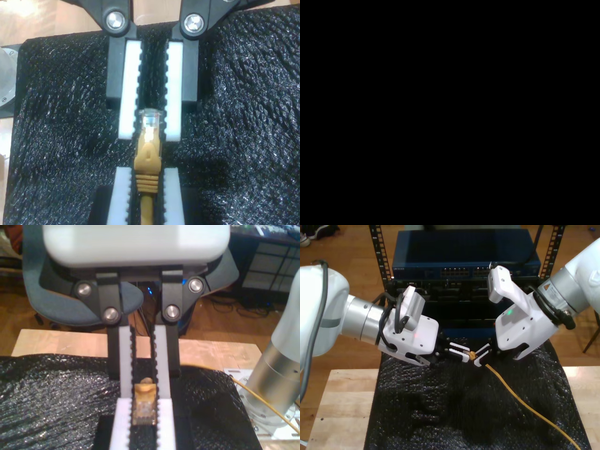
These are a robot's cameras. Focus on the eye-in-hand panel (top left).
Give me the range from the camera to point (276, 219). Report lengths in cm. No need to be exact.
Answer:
35 cm
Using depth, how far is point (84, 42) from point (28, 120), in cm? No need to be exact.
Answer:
14 cm
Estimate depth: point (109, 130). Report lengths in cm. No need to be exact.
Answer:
41 cm
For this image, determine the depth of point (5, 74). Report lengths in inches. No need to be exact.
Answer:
21 in
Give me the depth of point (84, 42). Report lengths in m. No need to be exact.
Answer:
0.46 m
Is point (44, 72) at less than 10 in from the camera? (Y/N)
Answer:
N
